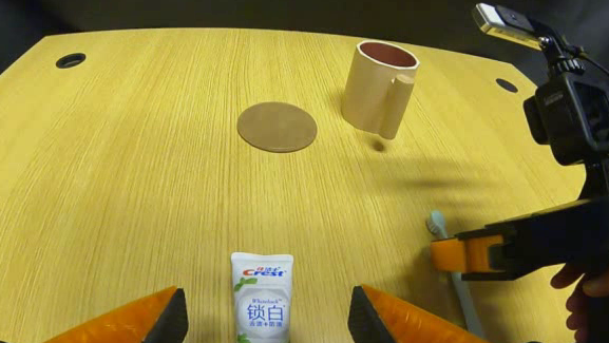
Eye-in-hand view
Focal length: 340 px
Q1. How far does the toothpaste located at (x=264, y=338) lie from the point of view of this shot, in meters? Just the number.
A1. 0.174

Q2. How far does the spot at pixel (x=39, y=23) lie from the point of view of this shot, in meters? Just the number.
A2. 0.419

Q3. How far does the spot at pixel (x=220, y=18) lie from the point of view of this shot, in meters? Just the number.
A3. 0.504

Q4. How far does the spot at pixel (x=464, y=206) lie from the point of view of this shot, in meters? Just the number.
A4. 0.309

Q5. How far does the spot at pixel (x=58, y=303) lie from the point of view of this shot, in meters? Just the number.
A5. 0.175

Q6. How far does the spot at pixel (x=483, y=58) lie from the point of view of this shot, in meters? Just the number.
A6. 0.627

